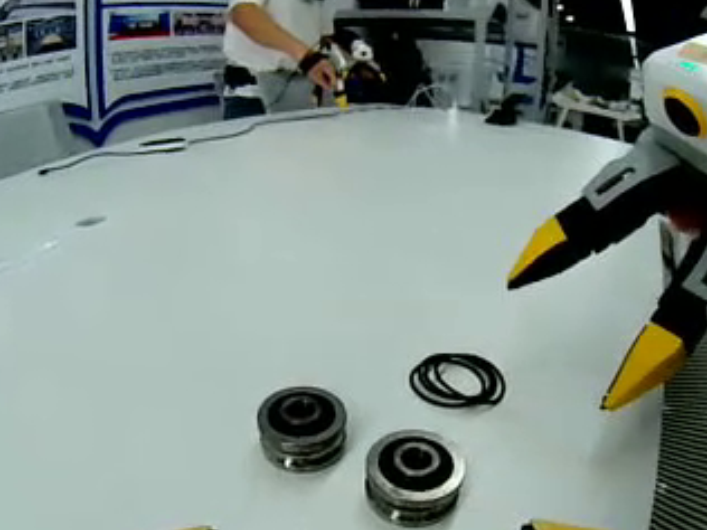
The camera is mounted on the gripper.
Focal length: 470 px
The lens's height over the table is 16.8 centimetres.
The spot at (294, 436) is 1.9 centimetres above the table.
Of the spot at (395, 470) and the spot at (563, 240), the spot at (395, 470) is lower.
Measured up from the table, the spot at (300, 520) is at 0.0 centimetres.
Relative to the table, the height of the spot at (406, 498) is 1.8 centimetres.
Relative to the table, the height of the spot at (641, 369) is 5.4 centimetres.
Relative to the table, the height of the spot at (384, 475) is 1.9 centimetres.
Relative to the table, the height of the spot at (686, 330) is 7.5 centimetres.
